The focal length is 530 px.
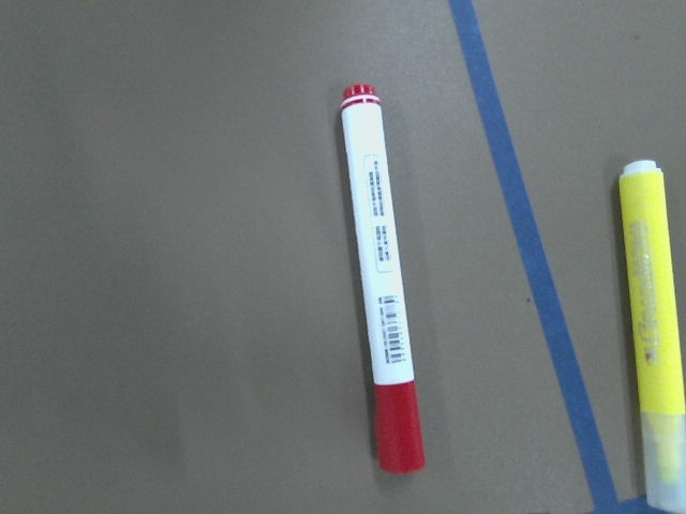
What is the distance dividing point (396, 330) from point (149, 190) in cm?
11.3

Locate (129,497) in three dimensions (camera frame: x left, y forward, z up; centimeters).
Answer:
(9.8, 19.7, -9.1)

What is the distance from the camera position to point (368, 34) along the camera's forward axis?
0.734 feet

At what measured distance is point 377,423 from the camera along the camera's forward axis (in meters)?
0.21

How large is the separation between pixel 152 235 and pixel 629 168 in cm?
19.9

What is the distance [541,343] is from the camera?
21.8 centimetres

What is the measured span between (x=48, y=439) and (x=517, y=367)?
184mm

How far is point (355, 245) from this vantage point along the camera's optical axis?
214 mm

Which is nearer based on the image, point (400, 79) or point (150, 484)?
point (150, 484)

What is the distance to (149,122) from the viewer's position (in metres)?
0.21

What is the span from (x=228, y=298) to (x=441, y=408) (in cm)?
9.5

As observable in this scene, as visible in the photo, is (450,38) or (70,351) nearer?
(70,351)

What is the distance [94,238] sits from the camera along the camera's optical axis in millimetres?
206

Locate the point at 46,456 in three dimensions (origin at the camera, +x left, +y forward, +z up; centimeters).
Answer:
(12.9, 19.7, -7.6)

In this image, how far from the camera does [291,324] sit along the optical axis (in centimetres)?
20.7

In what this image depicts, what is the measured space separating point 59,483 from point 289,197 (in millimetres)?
139

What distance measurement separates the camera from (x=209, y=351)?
0.669 ft

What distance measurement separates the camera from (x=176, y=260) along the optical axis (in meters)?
0.21

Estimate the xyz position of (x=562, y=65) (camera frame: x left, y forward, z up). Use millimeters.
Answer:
(-76, 229, 84)

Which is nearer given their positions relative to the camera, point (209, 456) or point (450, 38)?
point (209, 456)

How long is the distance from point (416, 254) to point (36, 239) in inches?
5.89
